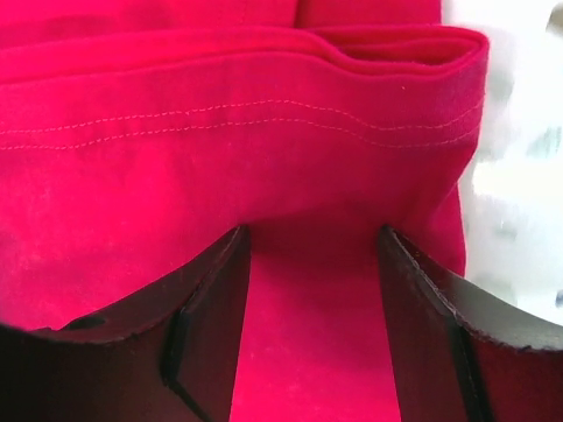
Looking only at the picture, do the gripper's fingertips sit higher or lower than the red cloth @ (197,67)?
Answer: lower
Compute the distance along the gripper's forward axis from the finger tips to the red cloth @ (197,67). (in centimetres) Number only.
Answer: 2.8
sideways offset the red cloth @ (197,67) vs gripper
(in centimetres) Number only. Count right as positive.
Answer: -3.3
